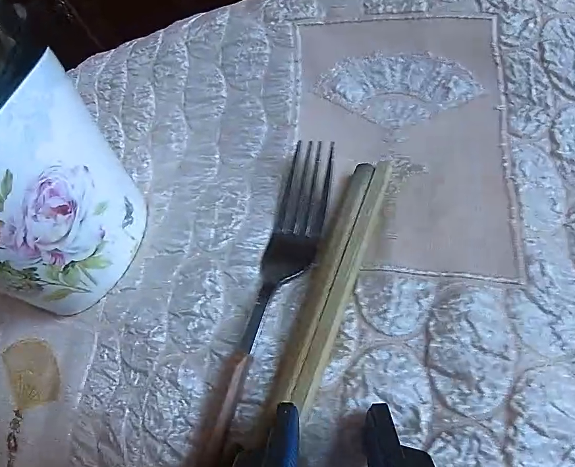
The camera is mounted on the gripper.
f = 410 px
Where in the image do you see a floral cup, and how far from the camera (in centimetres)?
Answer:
(42, 217), 15.3 centimetres
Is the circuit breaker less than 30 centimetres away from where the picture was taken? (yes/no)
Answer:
not found
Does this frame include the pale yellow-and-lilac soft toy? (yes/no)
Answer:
no
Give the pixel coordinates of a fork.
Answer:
(302, 217)
